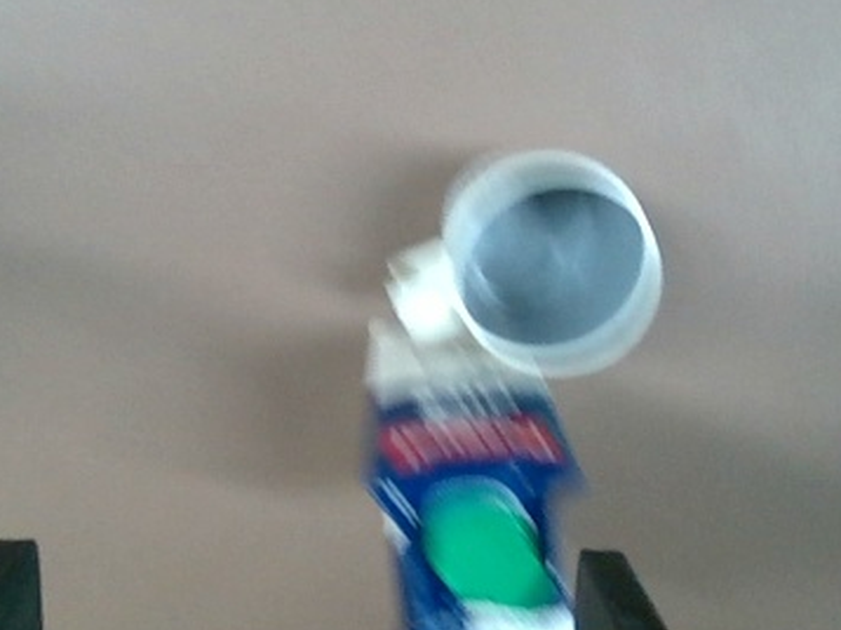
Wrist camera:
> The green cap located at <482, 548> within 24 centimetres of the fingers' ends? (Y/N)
Y
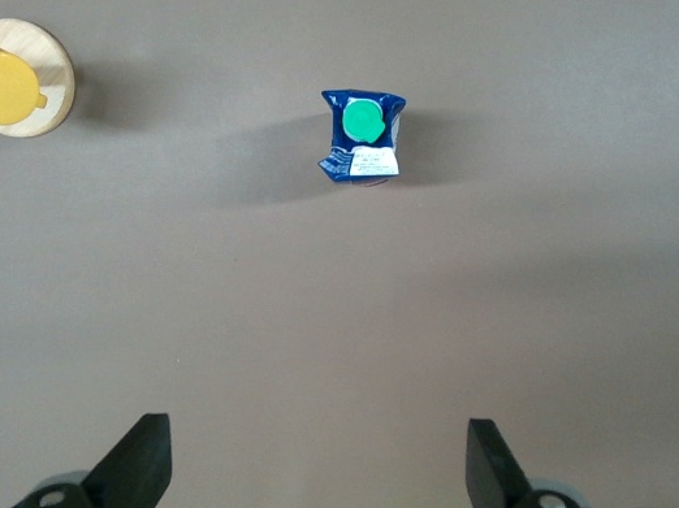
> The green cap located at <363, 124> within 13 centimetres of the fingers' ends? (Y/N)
N
